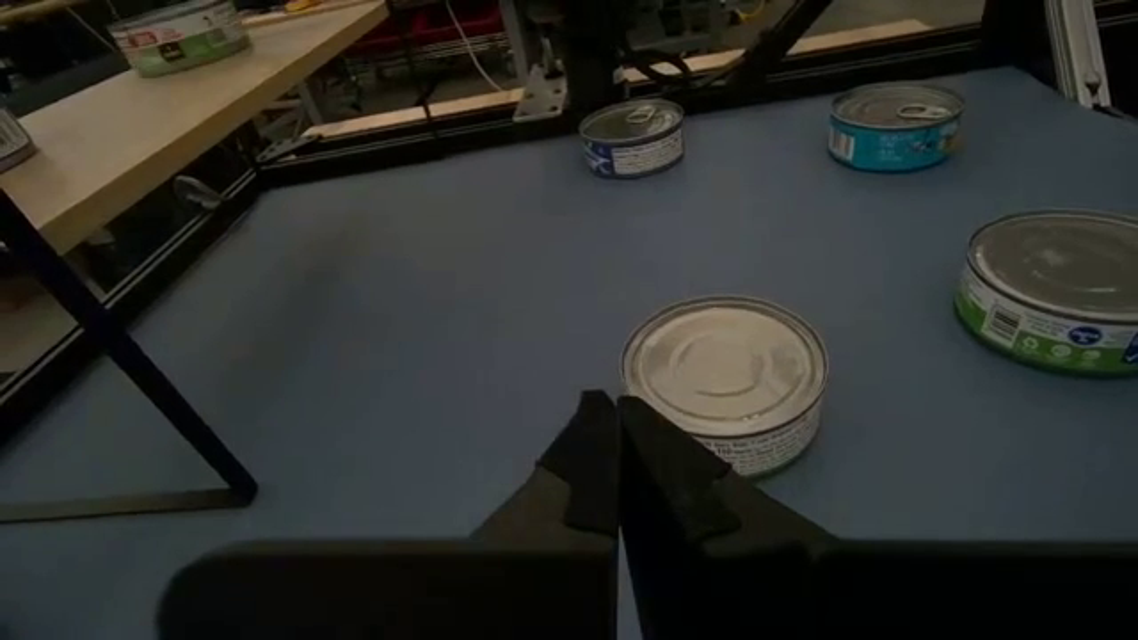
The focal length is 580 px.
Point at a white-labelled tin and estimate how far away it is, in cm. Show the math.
Location: (724, 363)
Edges: (659, 313), (817, 431)
Size in pixels = √((817 − 659)² + (431 − 313)²) = 197 px
Actual size ≈ 8.4 cm
Depth = focal length × actual size / size in pixels = 580 × 8.4 / 197 = 24.7 cm
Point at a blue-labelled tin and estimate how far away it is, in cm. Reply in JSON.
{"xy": [895, 118], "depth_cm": 39.0}
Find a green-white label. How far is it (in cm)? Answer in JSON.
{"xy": [1060, 344], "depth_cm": 23.6}
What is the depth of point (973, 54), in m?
0.50
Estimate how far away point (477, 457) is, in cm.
27.1
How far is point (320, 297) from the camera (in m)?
0.41
